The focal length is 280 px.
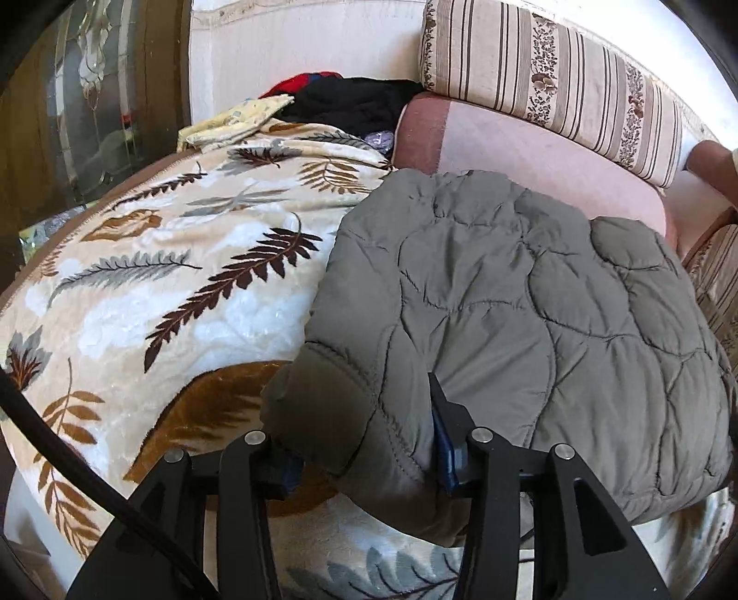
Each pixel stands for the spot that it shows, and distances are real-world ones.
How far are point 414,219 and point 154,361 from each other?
226 millimetres

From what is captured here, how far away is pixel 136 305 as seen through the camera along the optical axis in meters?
0.210

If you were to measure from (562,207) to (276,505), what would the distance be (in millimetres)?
318

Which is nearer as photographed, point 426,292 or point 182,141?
point 426,292

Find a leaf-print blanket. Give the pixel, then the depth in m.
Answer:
[152, 277], 0.240 m

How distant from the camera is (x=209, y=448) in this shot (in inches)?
5.48

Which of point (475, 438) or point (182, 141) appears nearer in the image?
point (475, 438)

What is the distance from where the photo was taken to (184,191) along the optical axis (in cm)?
39.4

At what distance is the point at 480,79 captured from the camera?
416 millimetres

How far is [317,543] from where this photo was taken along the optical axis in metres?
0.114

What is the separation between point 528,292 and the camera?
5.75 inches

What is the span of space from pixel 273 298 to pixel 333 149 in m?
0.404

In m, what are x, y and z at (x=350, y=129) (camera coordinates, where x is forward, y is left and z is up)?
(0.560, 0.038, 0.411)

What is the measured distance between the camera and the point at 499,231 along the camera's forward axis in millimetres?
182

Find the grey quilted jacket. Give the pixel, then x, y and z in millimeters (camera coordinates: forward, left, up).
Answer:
[531,296], at (145, -95, 7)

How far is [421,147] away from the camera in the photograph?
1.695ft

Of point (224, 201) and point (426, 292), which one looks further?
point (224, 201)

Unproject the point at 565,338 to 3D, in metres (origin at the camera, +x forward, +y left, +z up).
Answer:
(0.125, -0.106, -0.016)

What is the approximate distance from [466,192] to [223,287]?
0.228m
